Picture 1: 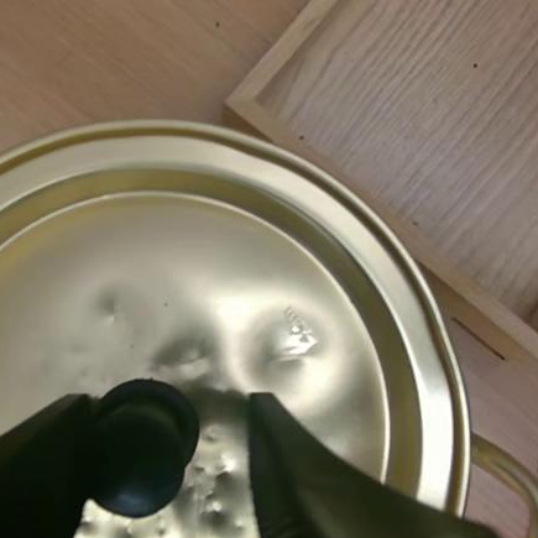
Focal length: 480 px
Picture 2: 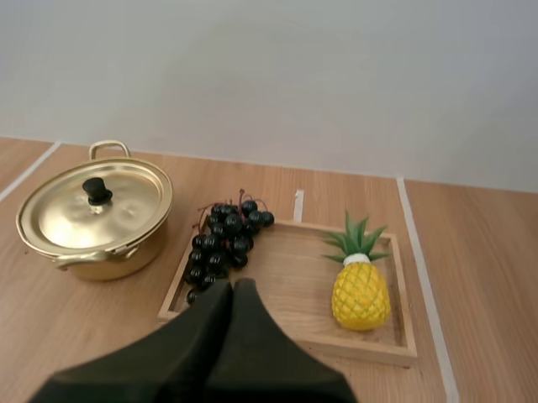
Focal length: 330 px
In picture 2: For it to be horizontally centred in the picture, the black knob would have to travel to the right.
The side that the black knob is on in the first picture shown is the left.
